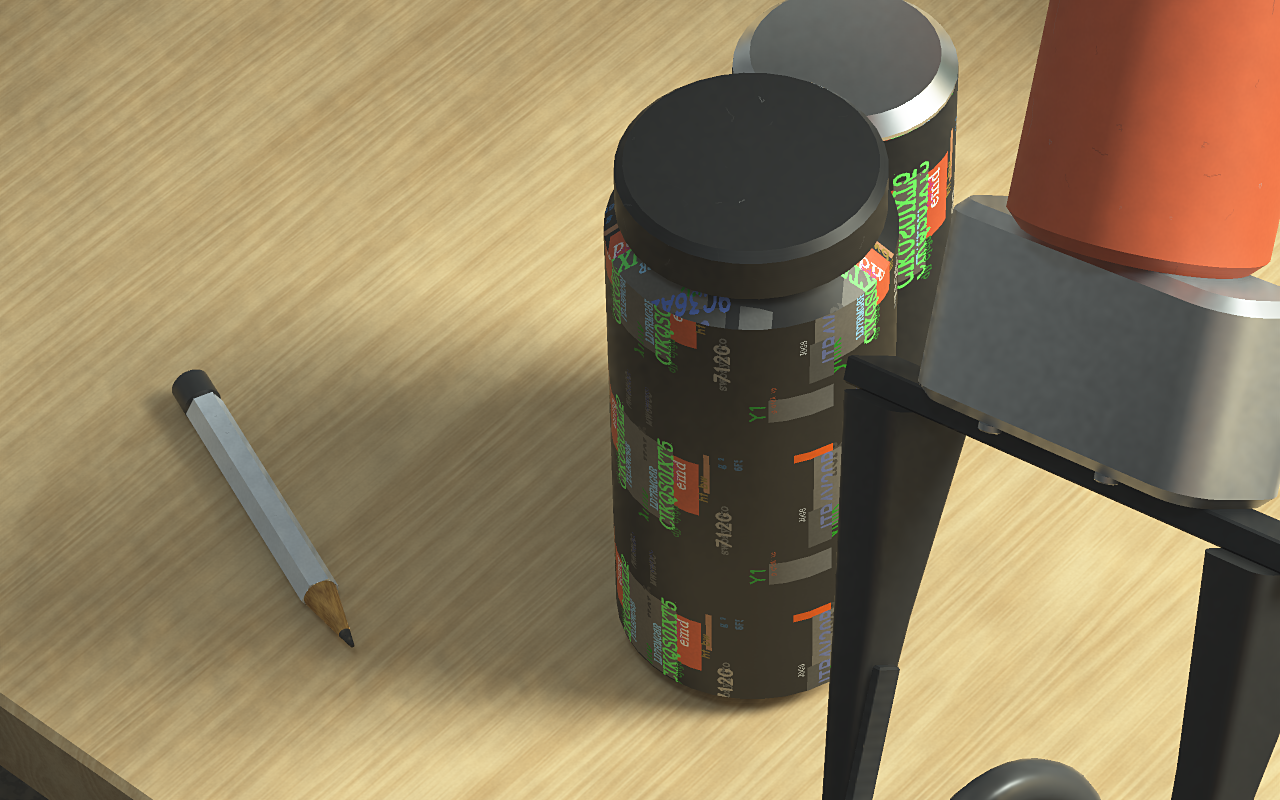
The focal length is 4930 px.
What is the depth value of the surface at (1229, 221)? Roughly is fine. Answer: 95 cm
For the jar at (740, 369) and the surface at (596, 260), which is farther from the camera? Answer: the surface at (596, 260)
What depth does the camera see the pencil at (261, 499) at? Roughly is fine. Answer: 123 cm
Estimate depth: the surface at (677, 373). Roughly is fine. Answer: 111 cm
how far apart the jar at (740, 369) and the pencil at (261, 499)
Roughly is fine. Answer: 17 cm
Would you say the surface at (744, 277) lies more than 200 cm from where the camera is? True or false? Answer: false
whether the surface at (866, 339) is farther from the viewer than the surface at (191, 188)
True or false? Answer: false
